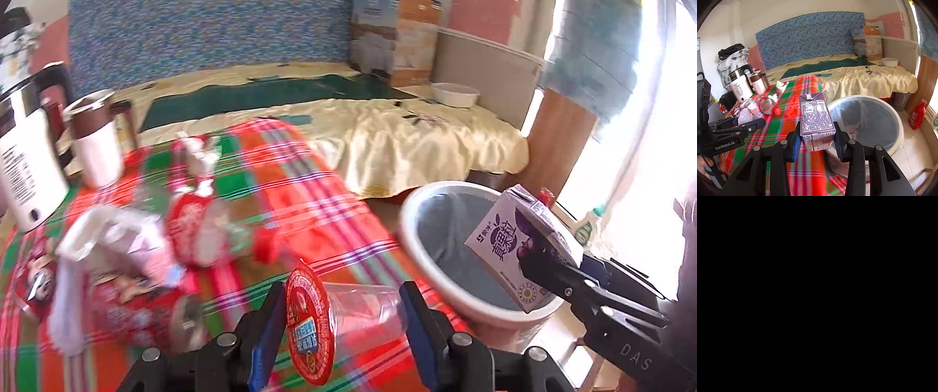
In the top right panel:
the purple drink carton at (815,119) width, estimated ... 3.5 cm
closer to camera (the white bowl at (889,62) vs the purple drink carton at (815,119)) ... the purple drink carton
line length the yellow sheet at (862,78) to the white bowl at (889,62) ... 56.1 cm
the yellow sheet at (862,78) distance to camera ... 60.6 cm
